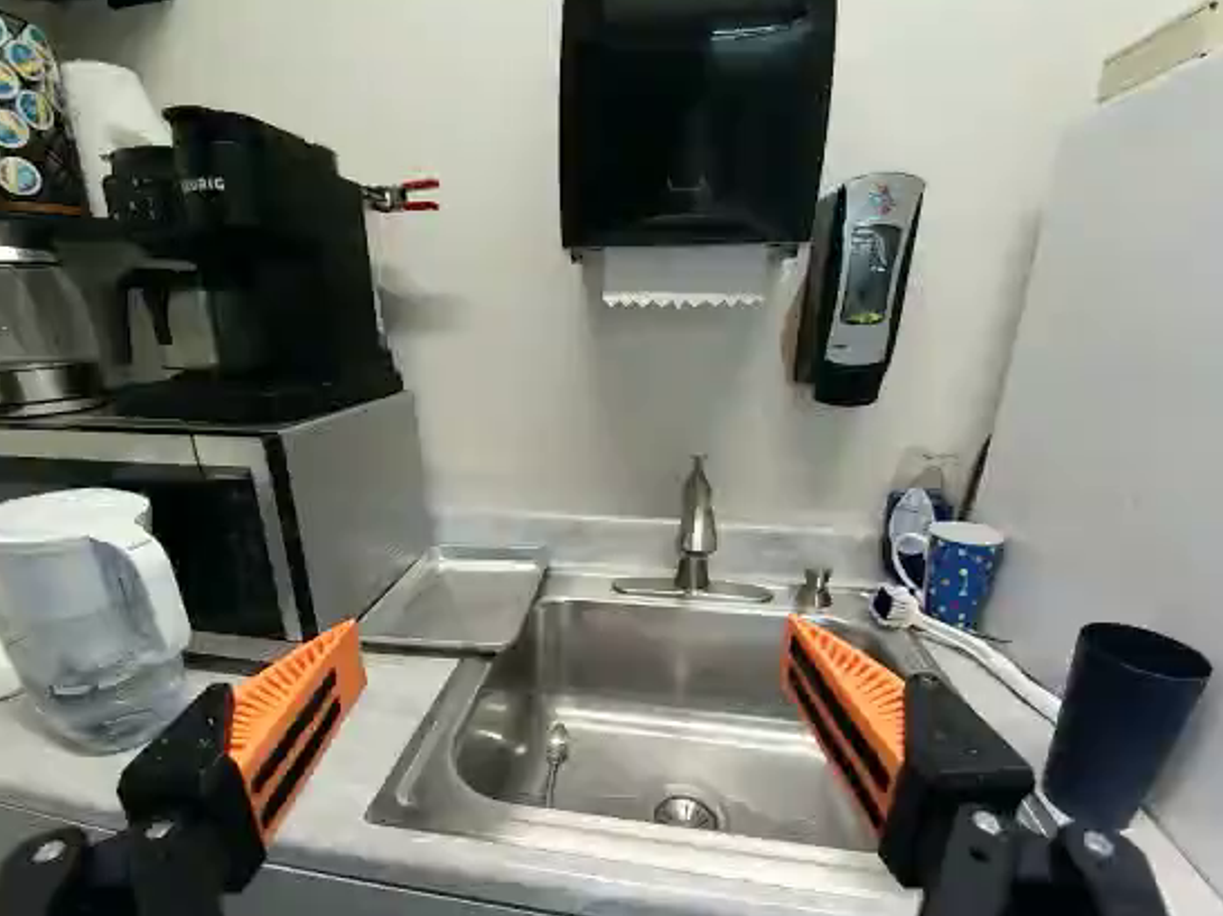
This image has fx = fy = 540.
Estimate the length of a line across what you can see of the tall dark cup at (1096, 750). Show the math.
True size ≈ 18.4 cm
Endpoints: (1064, 816), (1156, 632)
Size in pixels = √((1156 - 1064)² + (816 - 632)²) = 206 px
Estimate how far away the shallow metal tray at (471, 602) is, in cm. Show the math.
True size ≈ 24.0 cm
Endpoints: (379, 602), (536, 602)
Size in pixels = 536 - 379 = 157 px
Distance from the camera = focal length · true size / size in pixels = 540 · 24.0 / 157 = 82.5 cm
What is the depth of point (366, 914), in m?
0.489
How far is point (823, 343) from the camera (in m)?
0.747
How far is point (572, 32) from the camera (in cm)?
55.9
